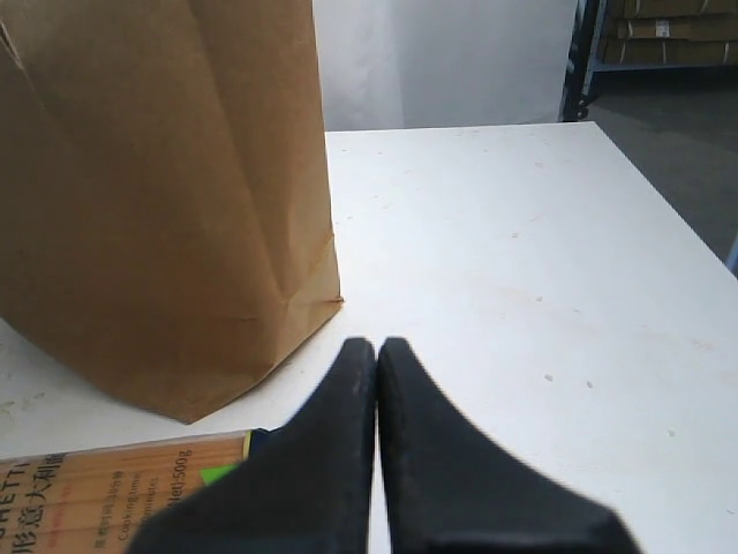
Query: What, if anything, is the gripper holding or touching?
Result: The gripper does not appear to be holding anything.
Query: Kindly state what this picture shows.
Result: The picture shows a dark gripper over a white tabletop that holds a brown paper bag and a package of spaghetti.
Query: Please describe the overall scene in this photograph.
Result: A brown paper bag stands on the left side of a white tabletop, with a package of spaghetti lying in front of it at the lower left. The dark gripper extends into view from the bottom edge, and the rest of the tabletop is largely clear. In the background, brown items rest on a shelf at the upper right.
Query: How far is the surface at column 665, row 68 from me, looking through this camera, in cm?
Result: 307.3 cm
Query: How far is the brown paper bag @ column 163, row 196 from where the picture was taken, in cm?
Result: 25.7 cm
